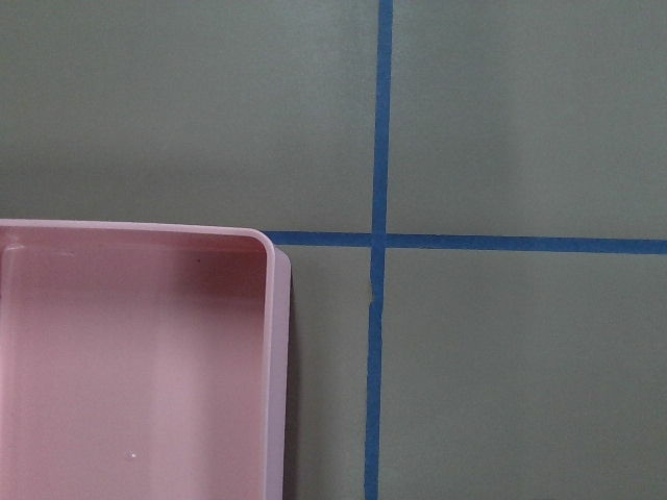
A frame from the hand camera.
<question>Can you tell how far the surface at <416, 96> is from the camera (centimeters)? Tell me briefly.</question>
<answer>The estimated depth of the surface at <416, 96> from the camera is 35.1 cm.</answer>
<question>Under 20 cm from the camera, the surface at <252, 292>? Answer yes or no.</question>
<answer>no</answer>
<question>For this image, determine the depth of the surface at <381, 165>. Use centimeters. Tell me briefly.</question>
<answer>From the viewpoint of this photo, the surface at <381, 165> is 35.2 cm away.</answer>
